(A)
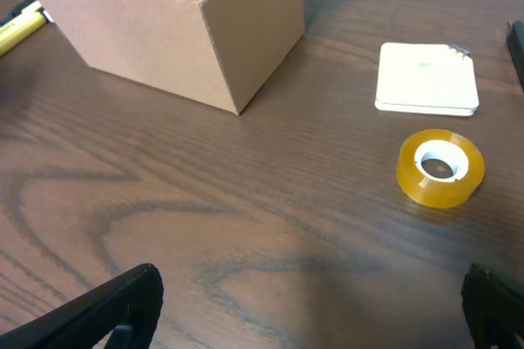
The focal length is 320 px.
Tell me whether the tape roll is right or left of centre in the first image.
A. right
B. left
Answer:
A.
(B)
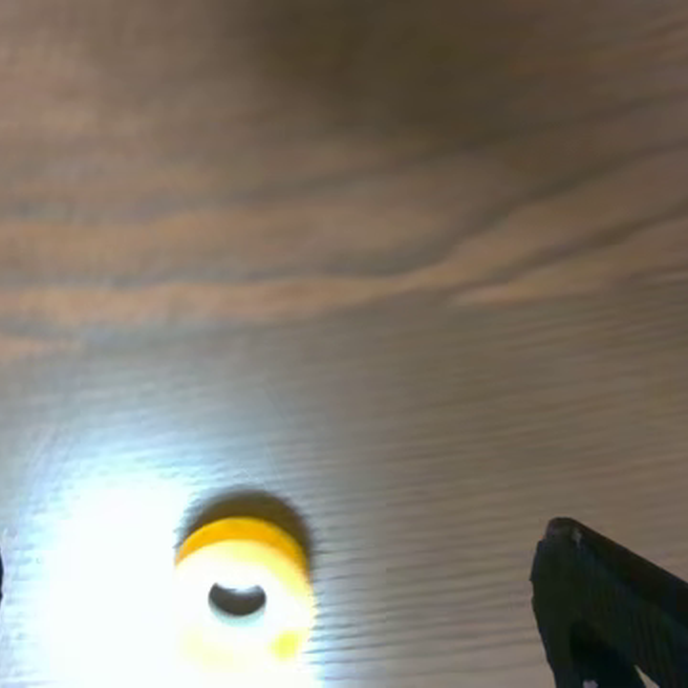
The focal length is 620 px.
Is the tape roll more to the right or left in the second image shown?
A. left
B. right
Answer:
A.
